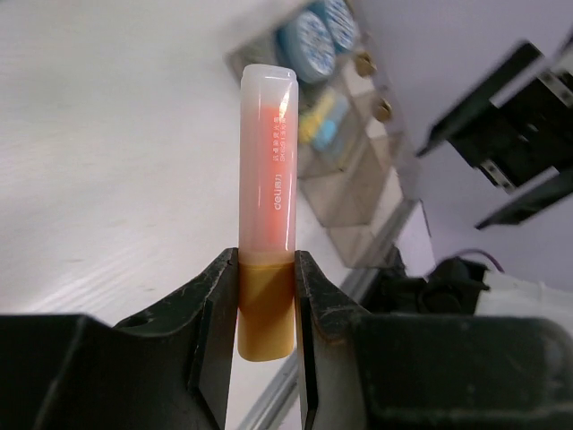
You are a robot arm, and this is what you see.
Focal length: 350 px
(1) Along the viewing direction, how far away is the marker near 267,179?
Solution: about 12.7 centimetres
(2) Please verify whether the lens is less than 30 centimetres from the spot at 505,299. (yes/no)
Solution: no
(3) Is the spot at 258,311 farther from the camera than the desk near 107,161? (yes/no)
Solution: no
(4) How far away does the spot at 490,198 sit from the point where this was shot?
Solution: about 70.0 centimetres
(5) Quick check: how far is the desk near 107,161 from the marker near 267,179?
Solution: about 17.0 centimetres
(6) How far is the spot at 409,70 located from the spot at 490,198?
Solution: about 30.1 centimetres
